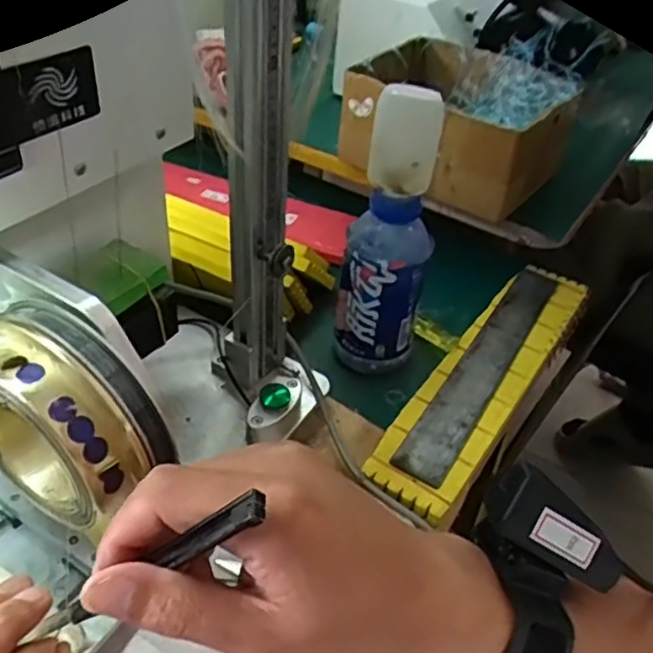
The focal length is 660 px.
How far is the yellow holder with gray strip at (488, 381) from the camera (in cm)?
58.9
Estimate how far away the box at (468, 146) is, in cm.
68.7
